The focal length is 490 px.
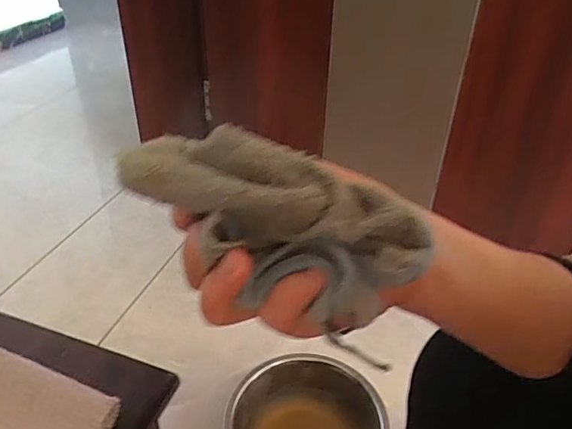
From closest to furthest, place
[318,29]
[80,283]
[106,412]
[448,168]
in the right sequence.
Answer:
[106,412], [318,29], [80,283], [448,168]

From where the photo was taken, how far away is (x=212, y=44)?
32.22 inches

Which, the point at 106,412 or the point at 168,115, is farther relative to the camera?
the point at 168,115

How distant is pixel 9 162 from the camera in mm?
1146

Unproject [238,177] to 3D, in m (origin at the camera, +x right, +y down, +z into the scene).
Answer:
(-0.019, -0.015, 0.202)

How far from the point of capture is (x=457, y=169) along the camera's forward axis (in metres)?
1.05

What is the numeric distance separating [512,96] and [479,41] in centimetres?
13.1

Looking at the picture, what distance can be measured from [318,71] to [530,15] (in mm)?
348

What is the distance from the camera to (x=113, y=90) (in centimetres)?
135.4

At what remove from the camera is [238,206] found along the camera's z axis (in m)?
0.20

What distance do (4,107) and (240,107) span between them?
822 mm

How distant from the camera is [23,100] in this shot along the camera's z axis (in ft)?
4.61

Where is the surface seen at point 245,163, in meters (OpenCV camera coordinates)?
(-0.017, -0.021, 0.203)

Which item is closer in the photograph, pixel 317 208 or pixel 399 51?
pixel 317 208

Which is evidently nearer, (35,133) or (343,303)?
(343,303)

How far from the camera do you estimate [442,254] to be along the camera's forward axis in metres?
0.25

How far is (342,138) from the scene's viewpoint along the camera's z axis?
39.26 inches

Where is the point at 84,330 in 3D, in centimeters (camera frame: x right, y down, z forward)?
(-34.7, 19.9, 84.3)

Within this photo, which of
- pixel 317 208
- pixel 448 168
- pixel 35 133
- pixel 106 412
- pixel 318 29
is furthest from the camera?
pixel 35 133

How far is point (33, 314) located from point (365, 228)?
80.3 cm

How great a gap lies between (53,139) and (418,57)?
0.85 m

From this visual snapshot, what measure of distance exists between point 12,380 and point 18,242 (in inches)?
32.44

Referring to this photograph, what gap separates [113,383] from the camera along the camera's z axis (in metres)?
0.32
